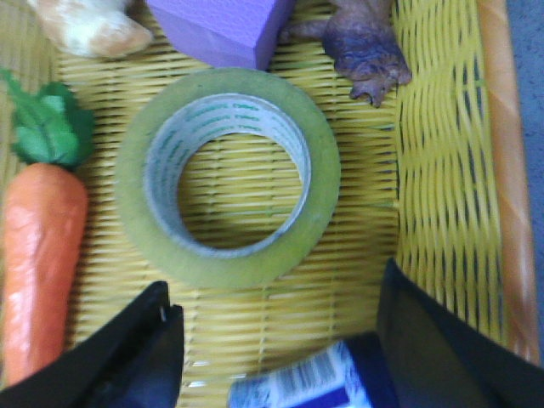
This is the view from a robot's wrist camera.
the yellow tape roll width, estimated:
11 cm
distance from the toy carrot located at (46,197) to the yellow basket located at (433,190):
21 cm
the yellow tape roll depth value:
22 cm
